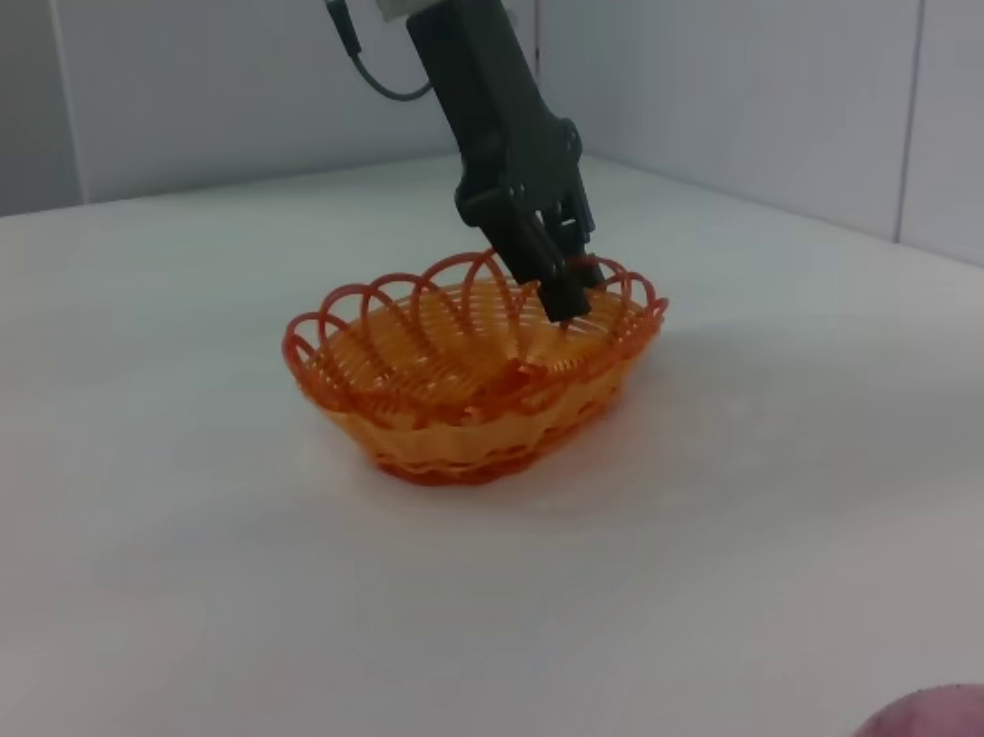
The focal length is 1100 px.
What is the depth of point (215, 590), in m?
0.344
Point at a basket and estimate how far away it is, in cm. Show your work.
Pixel: (449, 374)
Edges: (324, 410), (663, 316)
Size in pixels = sqrt((663 - 324)^2 + (410 - 316)^2) = 352 px
Real size: about 14.0 cm
Depth = focal length * real size / size in pixels = 1100 * 14.0 / 352 = 43.8 cm
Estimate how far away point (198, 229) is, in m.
0.763
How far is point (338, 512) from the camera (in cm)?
38.6
